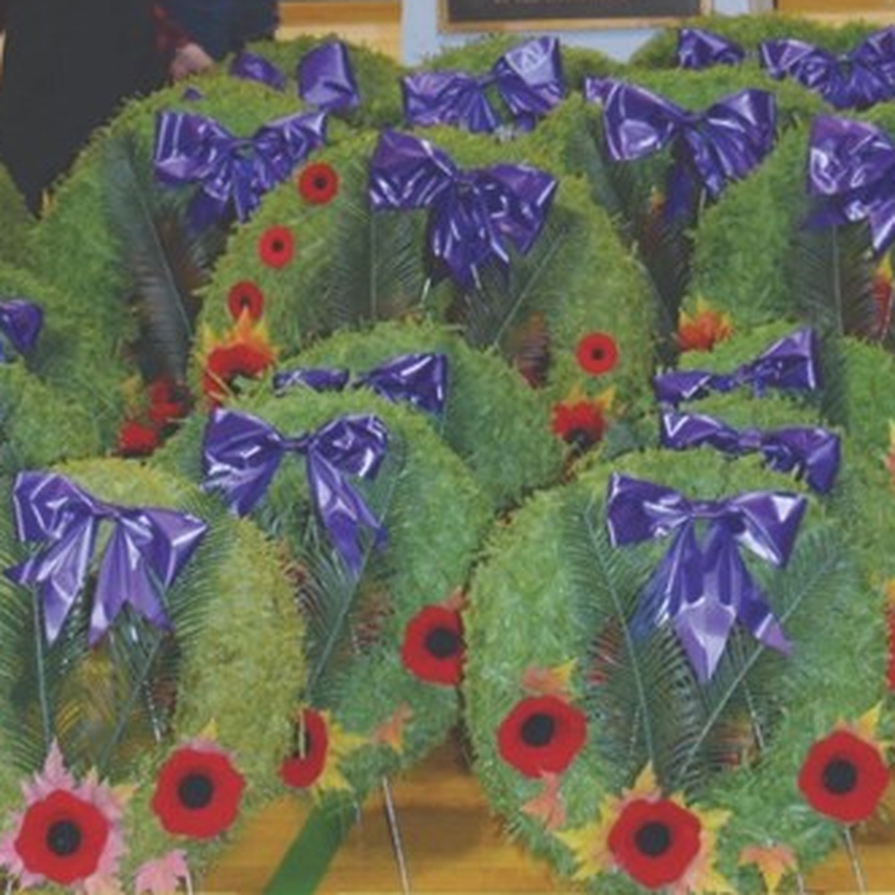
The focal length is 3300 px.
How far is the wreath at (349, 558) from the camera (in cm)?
283.0
